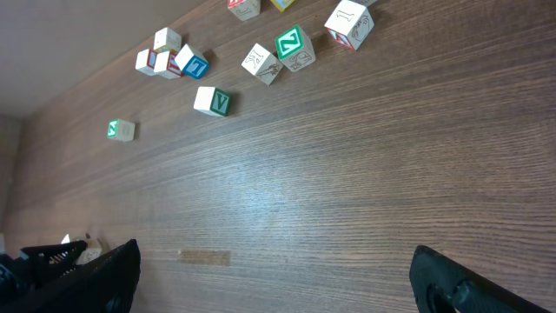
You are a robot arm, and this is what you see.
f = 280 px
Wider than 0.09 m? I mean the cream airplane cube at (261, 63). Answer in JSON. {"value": false}
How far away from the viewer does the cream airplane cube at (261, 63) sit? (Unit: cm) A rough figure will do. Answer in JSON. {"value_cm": 31}
